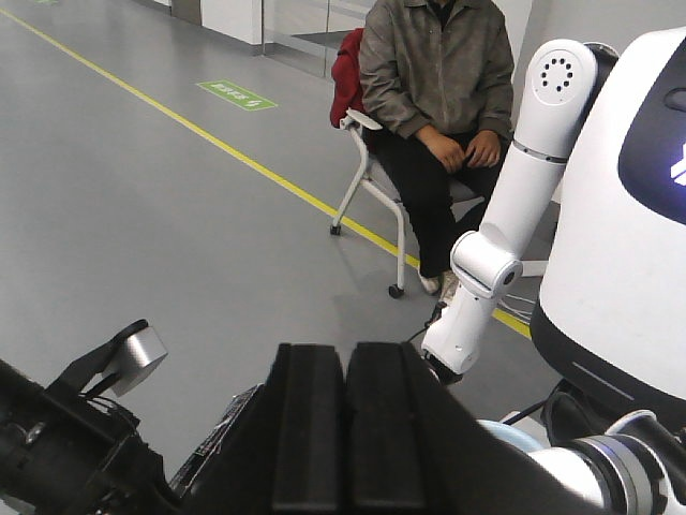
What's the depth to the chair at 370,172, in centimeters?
207.7 cm.
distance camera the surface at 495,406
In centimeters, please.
163.4 cm.
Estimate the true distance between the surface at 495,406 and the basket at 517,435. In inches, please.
44.5 in.
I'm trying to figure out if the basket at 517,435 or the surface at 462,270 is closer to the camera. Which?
The basket at 517,435.
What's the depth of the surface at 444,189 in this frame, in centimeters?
177.5 cm.
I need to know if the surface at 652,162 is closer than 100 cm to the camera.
Yes.
